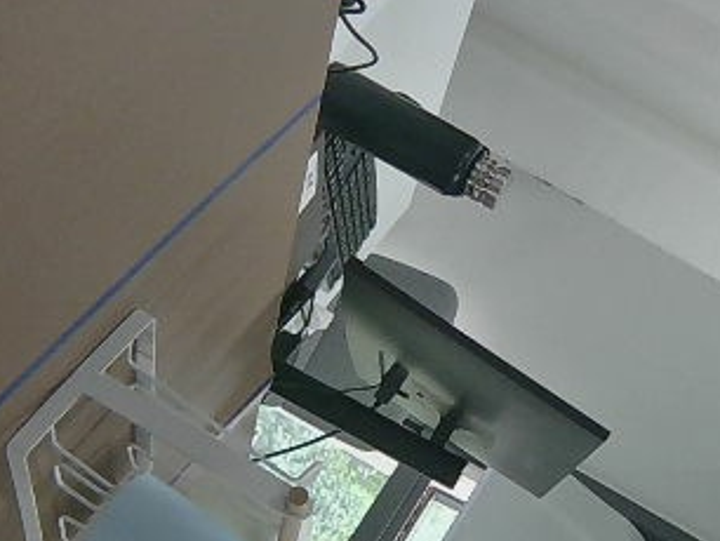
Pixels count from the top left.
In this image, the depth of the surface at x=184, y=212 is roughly 759 millimeters.
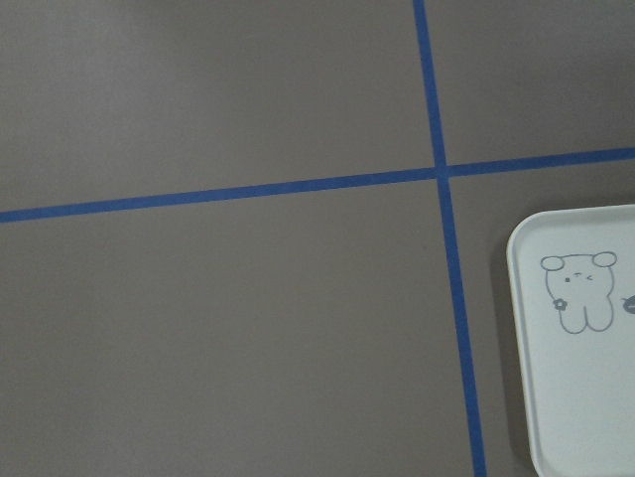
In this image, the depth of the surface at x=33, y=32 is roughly 422 millimeters.
